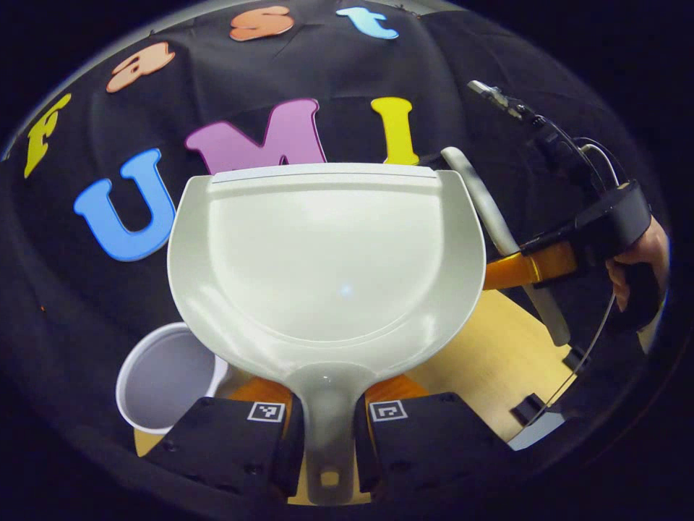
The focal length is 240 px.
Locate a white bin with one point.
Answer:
[165,380]

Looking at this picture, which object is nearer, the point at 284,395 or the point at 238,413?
the point at 238,413

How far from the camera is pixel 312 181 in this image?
0.426 feet

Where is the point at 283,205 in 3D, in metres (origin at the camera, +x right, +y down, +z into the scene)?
(-0.037, -0.037, 0.131)

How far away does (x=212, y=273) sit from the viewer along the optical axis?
120 millimetres

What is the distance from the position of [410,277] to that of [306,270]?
6.2cm

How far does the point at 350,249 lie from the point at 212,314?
0.290 feet

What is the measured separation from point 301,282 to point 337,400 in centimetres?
7.5

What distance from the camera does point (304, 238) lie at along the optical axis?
0.131 metres

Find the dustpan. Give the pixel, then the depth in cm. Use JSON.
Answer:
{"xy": [324, 267], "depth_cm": 13.1}

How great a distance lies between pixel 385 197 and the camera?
137 mm

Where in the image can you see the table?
[491, 362]

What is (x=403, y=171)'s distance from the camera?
13.7 centimetres

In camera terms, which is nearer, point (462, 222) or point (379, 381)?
point (379, 381)

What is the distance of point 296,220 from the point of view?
13.1cm

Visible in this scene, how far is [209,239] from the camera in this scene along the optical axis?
0.405 ft

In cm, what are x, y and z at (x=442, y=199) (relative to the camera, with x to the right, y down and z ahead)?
(6.4, -4.6, 14.0)

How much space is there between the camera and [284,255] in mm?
130

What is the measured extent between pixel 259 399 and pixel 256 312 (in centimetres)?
5.9

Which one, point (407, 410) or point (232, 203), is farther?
point (232, 203)
